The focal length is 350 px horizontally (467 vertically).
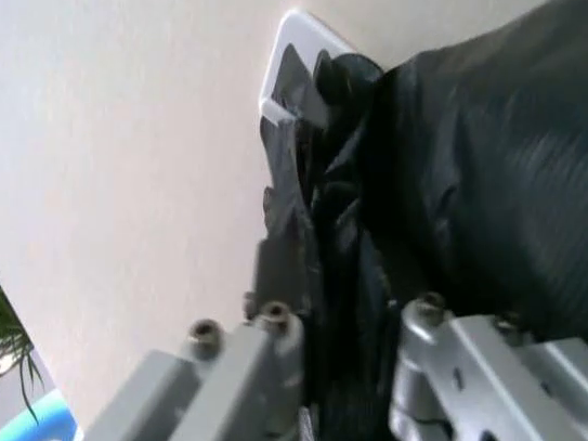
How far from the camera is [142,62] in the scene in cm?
25.2

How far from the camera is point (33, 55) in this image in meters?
0.34

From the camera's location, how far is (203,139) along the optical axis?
0.778 ft

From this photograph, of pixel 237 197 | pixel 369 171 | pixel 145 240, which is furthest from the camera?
pixel 145 240

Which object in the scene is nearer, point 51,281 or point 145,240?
point 145,240

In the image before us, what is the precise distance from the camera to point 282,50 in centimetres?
18.9

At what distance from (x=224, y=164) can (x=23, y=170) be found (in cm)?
33.5

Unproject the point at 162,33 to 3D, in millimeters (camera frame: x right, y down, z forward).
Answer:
(-89, -95, 235)

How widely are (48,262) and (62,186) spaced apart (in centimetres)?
11.8

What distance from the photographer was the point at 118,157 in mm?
296

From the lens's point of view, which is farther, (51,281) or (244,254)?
(51,281)

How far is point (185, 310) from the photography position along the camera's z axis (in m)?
0.29

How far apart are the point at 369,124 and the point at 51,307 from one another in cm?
50.8

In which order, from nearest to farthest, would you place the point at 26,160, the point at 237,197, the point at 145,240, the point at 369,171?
the point at 369,171 < the point at 237,197 < the point at 145,240 < the point at 26,160

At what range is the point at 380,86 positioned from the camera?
13.9 cm

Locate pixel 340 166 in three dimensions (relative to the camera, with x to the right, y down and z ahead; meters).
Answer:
(0.017, -0.015, 0.129)

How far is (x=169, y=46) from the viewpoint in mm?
234

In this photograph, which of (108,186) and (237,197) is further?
(108,186)

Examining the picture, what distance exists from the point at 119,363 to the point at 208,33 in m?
0.31

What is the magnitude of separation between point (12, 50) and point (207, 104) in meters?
0.28

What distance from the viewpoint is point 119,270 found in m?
0.34

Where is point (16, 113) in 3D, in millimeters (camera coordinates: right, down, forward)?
(-312, -90, 383)
